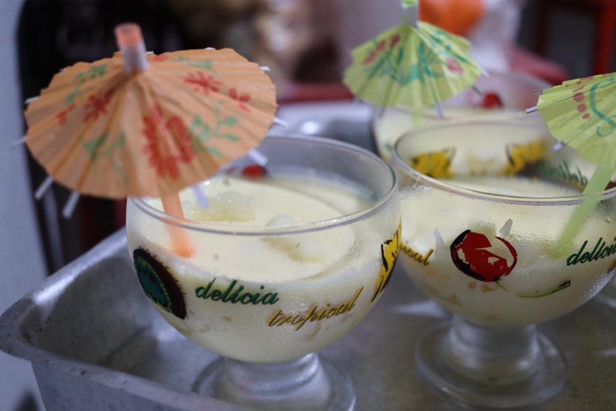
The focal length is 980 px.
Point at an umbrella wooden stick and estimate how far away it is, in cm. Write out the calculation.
Location: (140, 63)
Endpoints: (127, 23), (184, 256)
Apparent span = sqrt((184 - 127)^2 + (256 - 23)^2) = 240 px
Physical span ≈ 8.0 cm
Depth = focal length * physical span / apparent span = 980 * 8.0 / 240 = 32.7 cm
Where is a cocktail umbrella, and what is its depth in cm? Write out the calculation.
Location: (149, 120)
Endpoints: (25, 142), (275, 97)
Apparent span = sqrt((275 - 25)^2 + (142 - 97)^2) = 254 px
Physical span ≈ 8.3 cm
Depth = focal length * physical span / apparent span = 980 * 8.3 / 254 = 32.0 cm
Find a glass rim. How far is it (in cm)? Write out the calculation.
Location: (290, 228)
Endpoints: (139, 209), (396, 181)
Apparent span = sqrt((396 - 139)^2 + (209 - 181)^2) = 259 px
Physical span ≈ 9.1 cm
Depth = focal length * physical span / apparent span = 980 * 9.1 / 259 = 34.4 cm
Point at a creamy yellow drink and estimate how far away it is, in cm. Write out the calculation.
Location: (267, 264)
Endpoints: (138, 275), (396, 251)
Apparent span = sqrt((396 - 138)^2 + (275 - 251)^2) = 259 px
Physical span ≈ 9.4 cm
Depth = focal length * physical span / apparent span = 980 * 9.4 / 259 = 35.6 cm
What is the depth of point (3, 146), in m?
0.430
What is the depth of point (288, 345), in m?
0.359
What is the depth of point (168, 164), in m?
0.313
